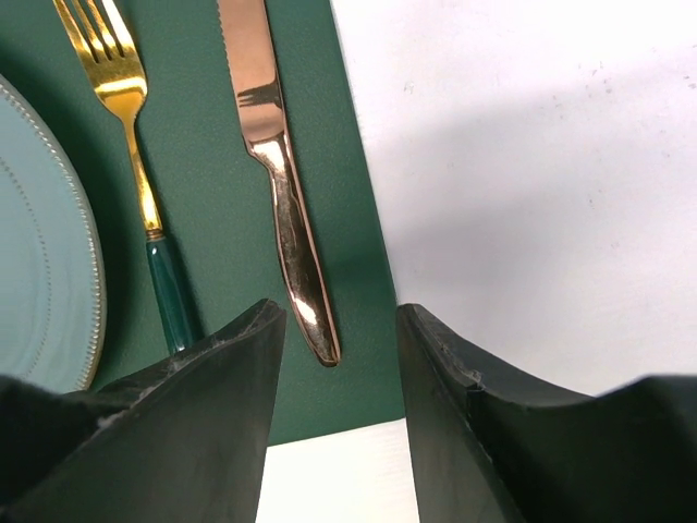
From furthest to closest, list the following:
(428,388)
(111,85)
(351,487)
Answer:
(351,487)
(111,85)
(428,388)

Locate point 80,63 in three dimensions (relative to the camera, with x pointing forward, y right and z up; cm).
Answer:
(17.8, -11.2, 8.2)

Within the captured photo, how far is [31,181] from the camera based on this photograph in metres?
0.177

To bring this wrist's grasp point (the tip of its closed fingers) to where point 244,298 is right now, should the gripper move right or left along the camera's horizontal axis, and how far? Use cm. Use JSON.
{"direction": "left", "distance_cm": 4.5}

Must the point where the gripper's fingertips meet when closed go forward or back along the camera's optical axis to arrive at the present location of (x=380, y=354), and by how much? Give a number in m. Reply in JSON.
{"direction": "forward", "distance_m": 0.054}

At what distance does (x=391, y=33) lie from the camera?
17.5 centimetres

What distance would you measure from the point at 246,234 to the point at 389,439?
0.404 ft

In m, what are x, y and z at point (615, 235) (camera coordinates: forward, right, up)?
(0.190, 0.121, 0.010)

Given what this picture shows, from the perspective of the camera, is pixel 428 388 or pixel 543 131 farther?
pixel 543 131

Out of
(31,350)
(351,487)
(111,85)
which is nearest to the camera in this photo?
(111,85)

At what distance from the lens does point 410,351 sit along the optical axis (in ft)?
0.403

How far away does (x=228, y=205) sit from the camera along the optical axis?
0.624ft

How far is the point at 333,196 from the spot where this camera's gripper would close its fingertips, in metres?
0.060

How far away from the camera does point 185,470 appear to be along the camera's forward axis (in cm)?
6.4

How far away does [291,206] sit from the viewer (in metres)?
0.185

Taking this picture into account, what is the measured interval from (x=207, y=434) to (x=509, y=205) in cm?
15.9

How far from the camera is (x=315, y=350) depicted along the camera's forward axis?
20.0 centimetres

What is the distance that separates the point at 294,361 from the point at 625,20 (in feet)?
0.669

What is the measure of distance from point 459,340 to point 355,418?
0.408ft

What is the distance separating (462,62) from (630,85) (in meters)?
0.071

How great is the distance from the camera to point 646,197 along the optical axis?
0.610ft

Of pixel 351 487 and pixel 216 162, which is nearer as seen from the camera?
pixel 216 162

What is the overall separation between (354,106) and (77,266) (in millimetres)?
136

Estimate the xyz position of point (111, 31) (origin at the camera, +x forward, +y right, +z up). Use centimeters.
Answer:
(17.1, -9.5, 9.2)

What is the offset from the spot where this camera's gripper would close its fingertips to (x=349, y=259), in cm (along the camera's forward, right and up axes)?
(4.5, 0.4, 1.8)

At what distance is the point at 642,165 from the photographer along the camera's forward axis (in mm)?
183

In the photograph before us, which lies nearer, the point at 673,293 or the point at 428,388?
the point at 428,388
